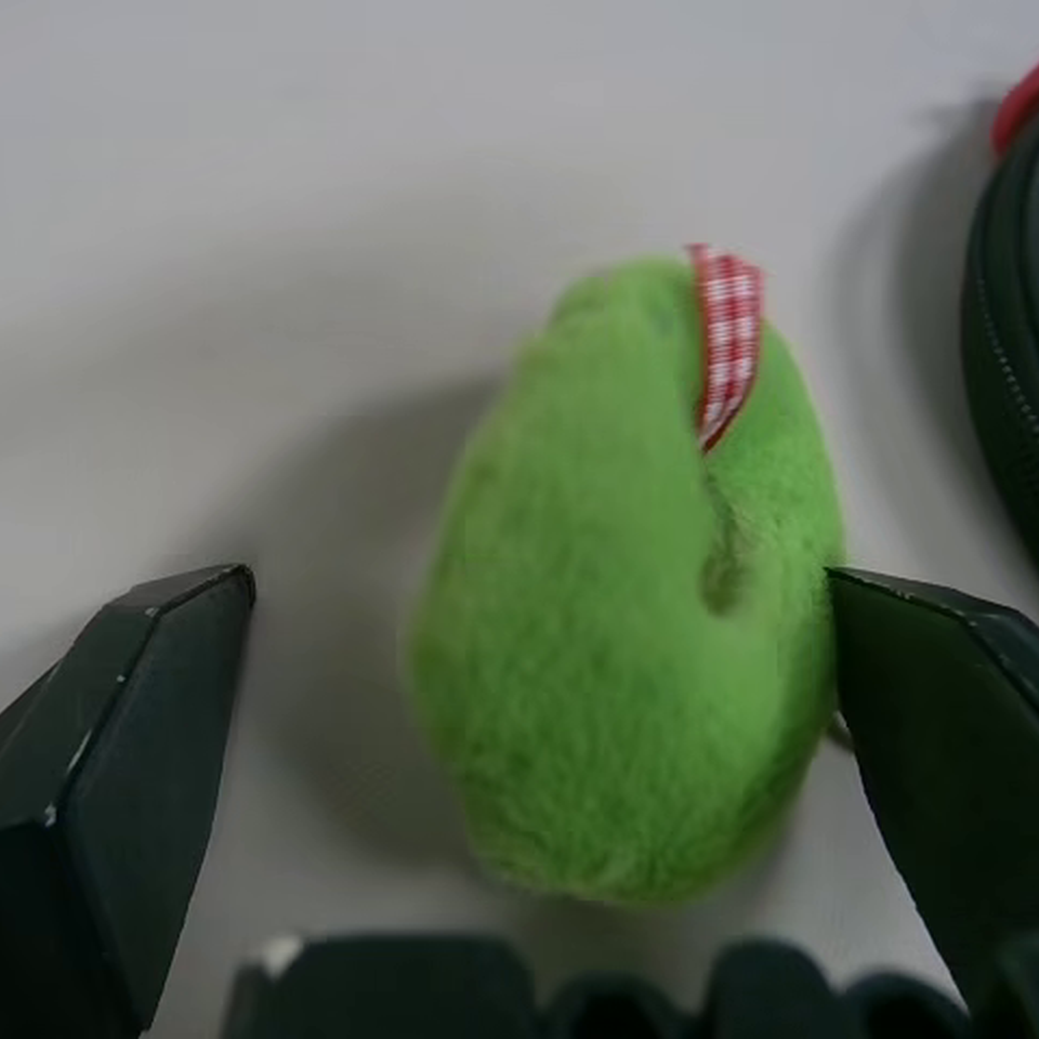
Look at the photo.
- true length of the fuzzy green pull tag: 2.6 in.
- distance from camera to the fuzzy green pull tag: 2.8 in.
